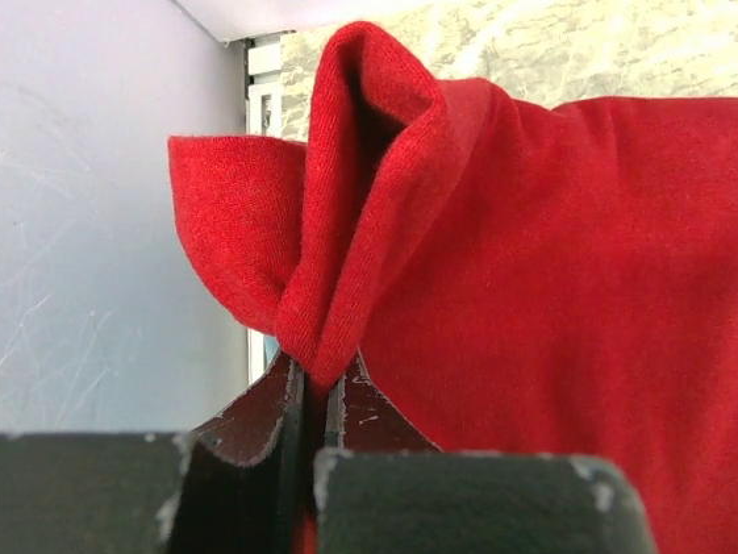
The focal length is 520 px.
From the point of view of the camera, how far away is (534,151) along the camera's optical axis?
0.20 metres

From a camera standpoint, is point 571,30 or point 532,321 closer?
point 532,321

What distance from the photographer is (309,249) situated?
0.11 m

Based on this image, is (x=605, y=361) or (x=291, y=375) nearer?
(x=291, y=375)

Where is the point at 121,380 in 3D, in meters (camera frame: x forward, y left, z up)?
(0.281, 0.139, -0.058)

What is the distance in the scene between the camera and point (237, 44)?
1.357ft

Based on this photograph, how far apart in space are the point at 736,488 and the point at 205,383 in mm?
296

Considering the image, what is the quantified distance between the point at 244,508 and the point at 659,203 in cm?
21.1

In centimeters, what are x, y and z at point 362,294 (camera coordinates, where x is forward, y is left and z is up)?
(10.3, 0.1, -0.3)

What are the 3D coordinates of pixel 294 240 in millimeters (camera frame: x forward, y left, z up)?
(115, 17, 8)

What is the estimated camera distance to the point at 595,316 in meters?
0.20

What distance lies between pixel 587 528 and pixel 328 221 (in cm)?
8.3

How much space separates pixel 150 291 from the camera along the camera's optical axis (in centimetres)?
30.9

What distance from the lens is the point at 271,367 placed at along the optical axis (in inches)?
4.53

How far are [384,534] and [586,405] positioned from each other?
184mm

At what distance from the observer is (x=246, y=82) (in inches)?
16.16

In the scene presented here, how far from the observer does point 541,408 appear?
0.19 m

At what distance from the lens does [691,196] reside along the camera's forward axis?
20.7 centimetres

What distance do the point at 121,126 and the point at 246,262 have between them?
0.772ft

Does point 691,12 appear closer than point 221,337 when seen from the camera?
Yes

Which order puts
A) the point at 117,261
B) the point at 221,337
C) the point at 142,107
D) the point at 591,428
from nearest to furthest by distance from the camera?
the point at 591,428 < the point at 117,261 < the point at 142,107 < the point at 221,337

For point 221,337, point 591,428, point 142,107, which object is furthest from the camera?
point 221,337

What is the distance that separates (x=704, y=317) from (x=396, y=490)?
0.20 meters
